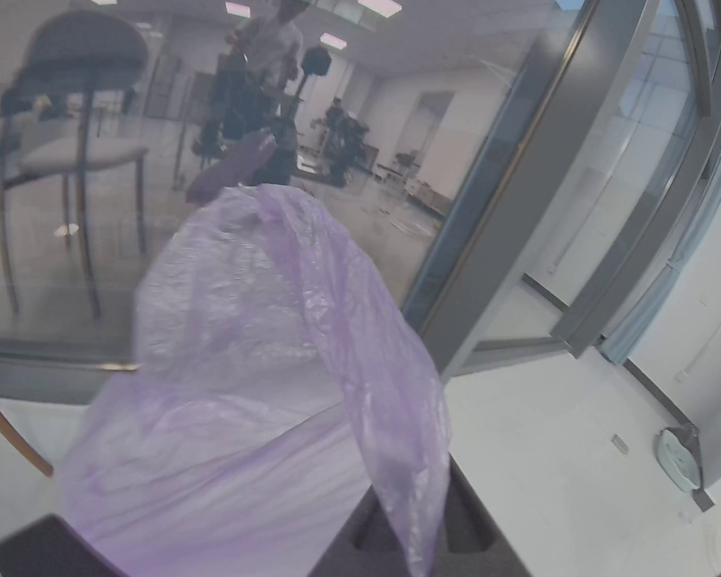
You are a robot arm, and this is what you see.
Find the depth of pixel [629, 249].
111.3 cm

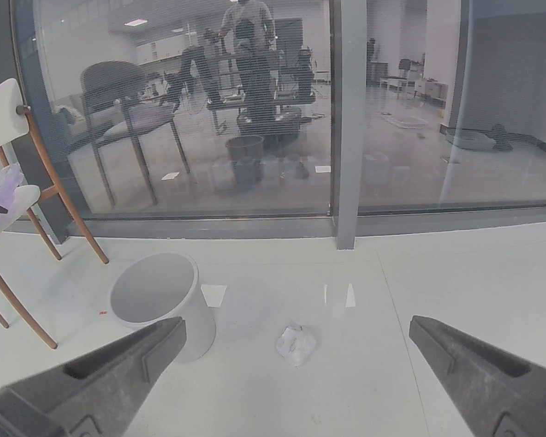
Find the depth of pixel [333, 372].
49.9 cm

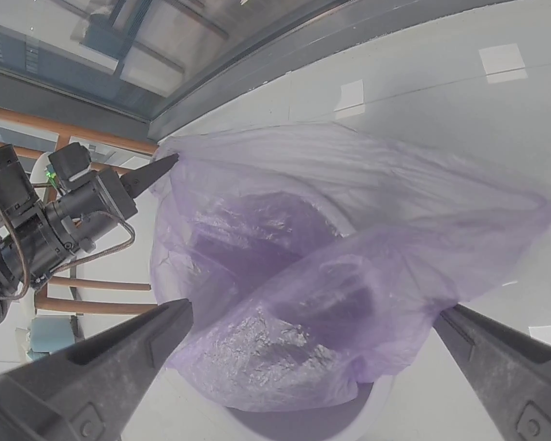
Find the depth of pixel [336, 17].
37.9 cm

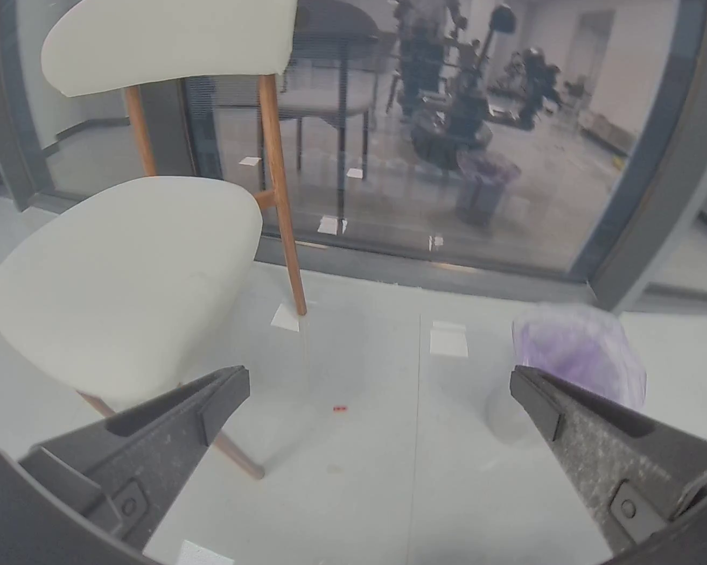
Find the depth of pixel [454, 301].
86.1 cm

